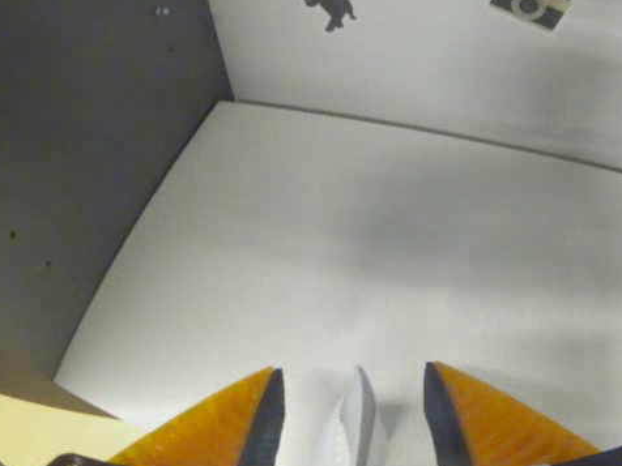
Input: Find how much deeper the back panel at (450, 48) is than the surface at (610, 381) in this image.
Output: Approx. 6.6 cm
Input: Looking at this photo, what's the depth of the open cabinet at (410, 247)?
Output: Approx. 22.5 cm
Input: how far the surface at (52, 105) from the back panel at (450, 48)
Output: Approx. 22.8 cm
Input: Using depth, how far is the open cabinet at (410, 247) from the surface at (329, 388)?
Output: Approx. 9.5 cm
